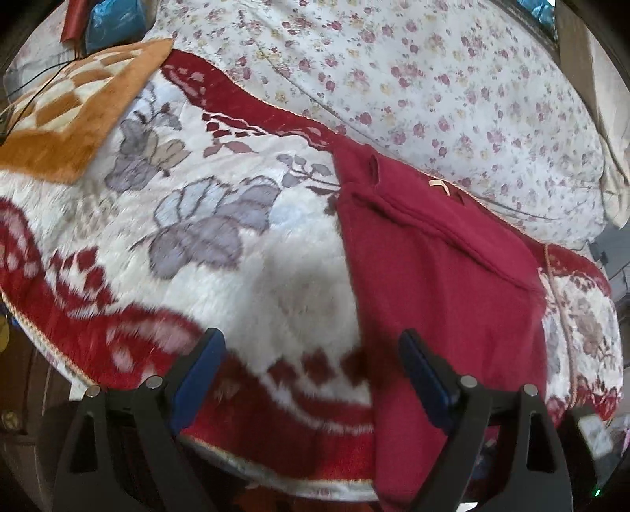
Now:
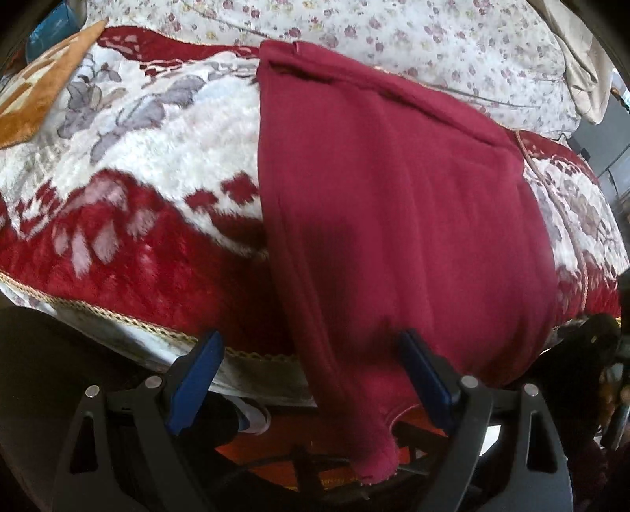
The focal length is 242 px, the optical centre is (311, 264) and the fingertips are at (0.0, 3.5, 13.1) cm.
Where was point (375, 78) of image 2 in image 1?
[443, 226]
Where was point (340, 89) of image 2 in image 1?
[413, 240]
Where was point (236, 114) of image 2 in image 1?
[316, 263]
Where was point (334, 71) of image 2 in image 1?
[410, 216]
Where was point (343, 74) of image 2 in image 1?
[417, 218]
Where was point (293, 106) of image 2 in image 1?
[372, 263]
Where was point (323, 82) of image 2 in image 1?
[397, 225]
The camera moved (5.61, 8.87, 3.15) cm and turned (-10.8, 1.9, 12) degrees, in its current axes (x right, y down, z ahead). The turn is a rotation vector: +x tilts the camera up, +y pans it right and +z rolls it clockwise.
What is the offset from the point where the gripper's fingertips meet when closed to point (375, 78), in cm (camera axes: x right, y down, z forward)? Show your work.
In image 1: (443, 226)
Lens distortion: too large to triangulate
Estimated depth ≈ 20.9 cm
Right of the camera ≈ 7.3 cm
Down from the camera ≈ -21.1 cm
Offset = (right, down, depth) - fingertips = (7.3, -21.1, 20.9) - (0.0, 3.5, 13.1) = (7.3, -24.6, 7.8) cm
Would the fingertips close on that exact spot? no
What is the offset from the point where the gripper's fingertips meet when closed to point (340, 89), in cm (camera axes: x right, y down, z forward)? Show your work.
In image 1: (413, 240)
Lens distortion: too large to triangulate
Estimated depth ≈ 19.6 cm
Right of the camera ≈ 2.9 cm
Down from the camera ≈ -17.5 cm
Offset = (right, down, depth) - fingertips = (2.9, -17.5, 19.6) - (0.0, 3.5, 13.1) = (2.9, -21.0, 6.5) cm
Would the fingertips close on that exact spot? no
